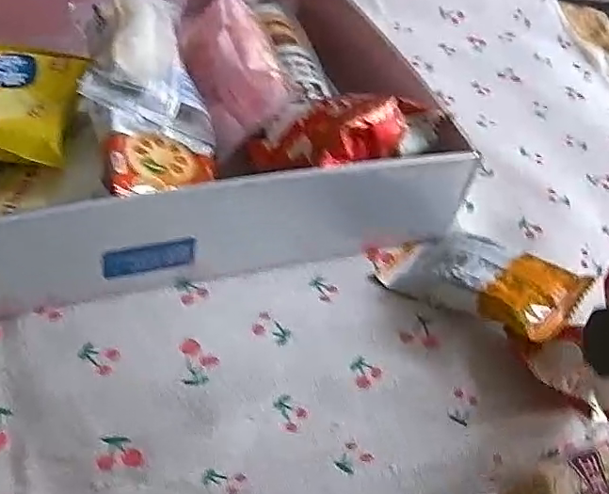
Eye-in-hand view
**Please compare the surface at (63, 0) and the surface at (242, 493) and say which is nearer to the camera.**
The surface at (242, 493).

**What's the depth of the surface at (484, 17) in this frame?**
0.446 metres.

**Could you check if the surface at (256, 362) is closer to the camera than 0.1 metres? Answer yes or no.**
No.

**Give an estimate of the distance between the surface at (256, 362) and the surface at (63, 0).**
0.233 metres.

